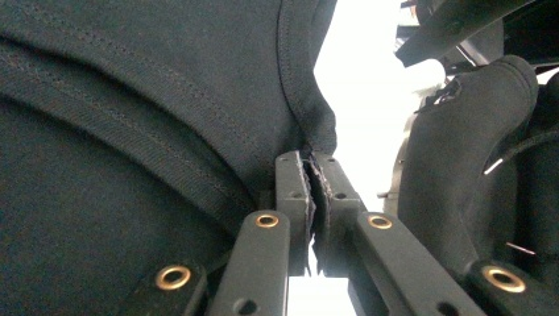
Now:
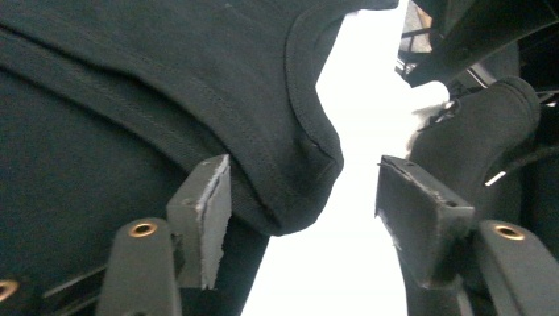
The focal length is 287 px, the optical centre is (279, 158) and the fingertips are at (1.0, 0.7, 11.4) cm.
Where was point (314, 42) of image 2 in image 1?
[313, 12]
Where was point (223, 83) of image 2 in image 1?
[205, 73]
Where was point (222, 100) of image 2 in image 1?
[206, 94]
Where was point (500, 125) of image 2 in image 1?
[500, 109]
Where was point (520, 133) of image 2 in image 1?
[518, 118]
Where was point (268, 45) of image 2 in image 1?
[259, 16]
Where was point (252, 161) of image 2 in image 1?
[246, 165]
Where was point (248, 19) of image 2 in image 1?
out of view
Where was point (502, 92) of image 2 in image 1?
[503, 74]
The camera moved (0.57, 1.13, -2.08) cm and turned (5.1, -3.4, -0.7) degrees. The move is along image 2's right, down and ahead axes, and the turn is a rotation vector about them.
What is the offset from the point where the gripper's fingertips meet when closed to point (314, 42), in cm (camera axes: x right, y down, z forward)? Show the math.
In image 1: (313, 12)
Lens distortion: small
Without the rotation = (313, 12) rotated by (-5.1, 3.4, 0.7) degrees = (330, 42)
Shift in x = 330 − 314 = 16 px
Pixels from centre = 330 − 279 = 51 px
Depth = (focal length × move right − pixels from centre × move ahead) ÷ shift = (287 × 0.57 − 51 × (-2.08)) ÷ 16 = (163.59 − (-106.08)) ÷ 16 = 269.67 ÷ 16 = 16.9 cm
Right of the camera = (x − centre x) × depth ÷ focal length = (314 − 279) × 16.9 ÷ 287 = 2.1 cm
Down from the camera = (y − centre y) × depth ÷ focal length = (42 − 158) × 16.9 ÷ 287 = -6.8 cm
From the fingertips = (right, down, depth) − fingertips = (2.1, -6.8, 16.9) − (1.0, 0.7, 11.4) = (1.1, -7.5, 5.5) cm
Would the fingertips close on that exact spot? no
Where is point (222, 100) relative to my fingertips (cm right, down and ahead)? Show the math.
In image 1: (206, 94)
Lens distortion: small
Without the rotation = (206, 94) rotated by (-5.1, 3.4, 0.7) degrees = (225, 120)
Shift in y = 120 − 100 = 20 px
Pixels from centre = 120 − 158 = -38 px
Depth = (focal length × move down − pixels from centre × move ahead) ÷ shift = (287 × 1.13 − (-38) × (-2.08)) ÷ 20 = (324.31 − 79.04) ÷ 20 = 245.27 ÷ 20 = 12.3 cm
Right of the camera = (x − centre x) × depth ÷ focal length = (222 − 279) × 12.3 ÷ 287 = -2.4 cm
Down from the camera = (y − centre y) × depth ÷ focal length = (100 − 158) × 12.3 ÷ 287 = -2.5 cm
From the fingertips = (right, down, depth) − fingertips = (-2.4, -2.5, 12.3) − (1.0, 0.7, 11.4) = (-3.4, -3.2, 0.9) cm
Would the fingertips close on that exact spot? no
